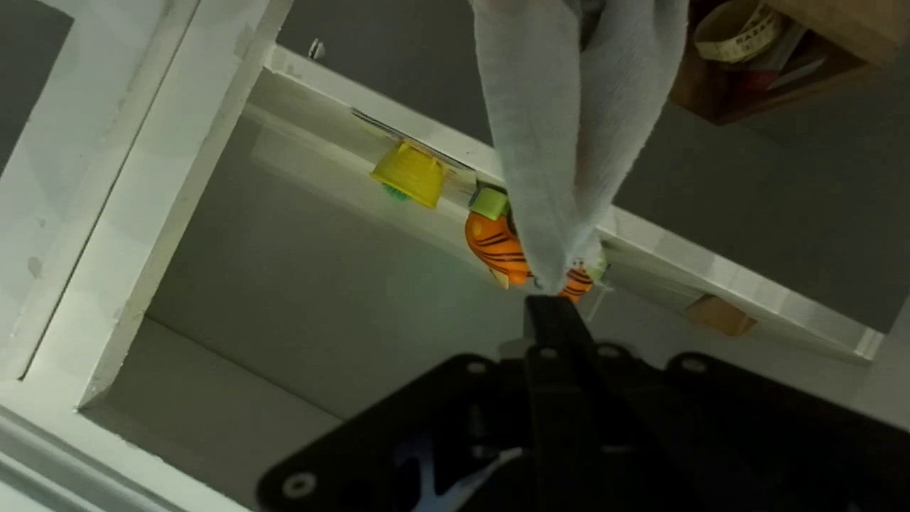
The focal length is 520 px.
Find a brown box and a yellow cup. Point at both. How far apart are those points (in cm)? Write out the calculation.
Brown box: pixel (847, 33), depth ≈ 32.8 cm
Yellow cup: pixel (410, 173), depth ≈ 39.0 cm
Offset across the image ≈ 29.1 cm
Depth offset = 39.0 − 32.8 = 6.2 cm
Distance = √(offset across the image² + depth offset²) = √(29.1² + 6.2²) = 29.8 cm
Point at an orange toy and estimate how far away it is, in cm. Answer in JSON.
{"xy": [490, 237], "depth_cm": 39.1}
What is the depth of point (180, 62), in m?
0.356
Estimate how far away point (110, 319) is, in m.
0.363
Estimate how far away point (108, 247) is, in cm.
36.2
